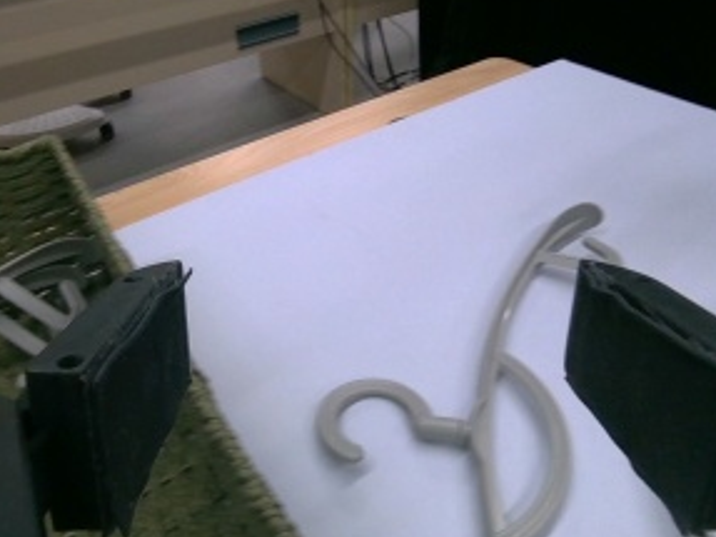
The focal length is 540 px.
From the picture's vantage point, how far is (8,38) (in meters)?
1.162

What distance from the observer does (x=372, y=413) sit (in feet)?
1.041

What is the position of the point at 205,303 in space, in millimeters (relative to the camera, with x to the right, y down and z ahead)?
(-110, 25, 385)

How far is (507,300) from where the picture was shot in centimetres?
37.5

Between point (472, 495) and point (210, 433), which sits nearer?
point (210, 433)

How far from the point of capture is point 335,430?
297 millimetres

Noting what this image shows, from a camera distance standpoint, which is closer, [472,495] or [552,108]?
[472,495]

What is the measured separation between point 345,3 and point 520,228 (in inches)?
57.55

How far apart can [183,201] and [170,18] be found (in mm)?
1086

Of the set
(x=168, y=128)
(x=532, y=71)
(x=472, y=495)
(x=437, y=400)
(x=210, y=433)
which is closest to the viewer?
(x=210, y=433)

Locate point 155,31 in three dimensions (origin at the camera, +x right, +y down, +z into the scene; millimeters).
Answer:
(-526, -616, 1362)

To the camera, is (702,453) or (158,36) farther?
(158,36)

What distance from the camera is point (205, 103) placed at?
2.027 m

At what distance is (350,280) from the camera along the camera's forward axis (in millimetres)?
403

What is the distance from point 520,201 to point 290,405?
0.911ft

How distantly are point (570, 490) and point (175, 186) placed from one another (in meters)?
0.433

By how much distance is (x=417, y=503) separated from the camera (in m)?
0.277

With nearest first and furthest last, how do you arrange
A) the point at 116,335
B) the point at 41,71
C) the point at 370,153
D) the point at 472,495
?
the point at 116,335, the point at 472,495, the point at 370,153, the point at 41,71

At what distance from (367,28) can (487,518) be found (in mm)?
1841

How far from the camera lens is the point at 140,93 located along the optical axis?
2.097 meters

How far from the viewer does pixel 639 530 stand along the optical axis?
269 mm

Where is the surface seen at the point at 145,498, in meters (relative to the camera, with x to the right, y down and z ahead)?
(-0.109, 0.118, 0.272)

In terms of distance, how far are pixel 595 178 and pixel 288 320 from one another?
1.040ft
